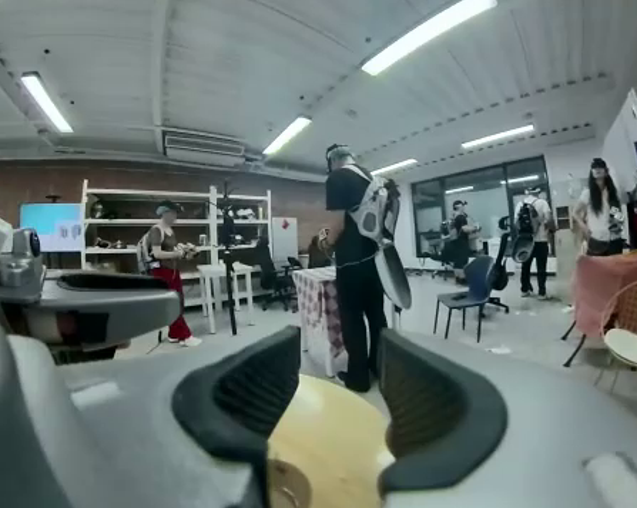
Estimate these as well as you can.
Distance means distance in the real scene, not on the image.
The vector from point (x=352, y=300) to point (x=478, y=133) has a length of 3.82 meters.
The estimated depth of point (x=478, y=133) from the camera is 2.80 meters.
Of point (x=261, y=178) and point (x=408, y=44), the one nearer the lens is point (x=408, y=44).
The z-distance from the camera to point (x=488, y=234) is 4.17 meters.
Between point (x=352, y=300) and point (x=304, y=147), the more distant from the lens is point (x=304, y=147).
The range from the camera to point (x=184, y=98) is 2.00 meters.
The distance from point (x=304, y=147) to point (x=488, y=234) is 4.66 meters.
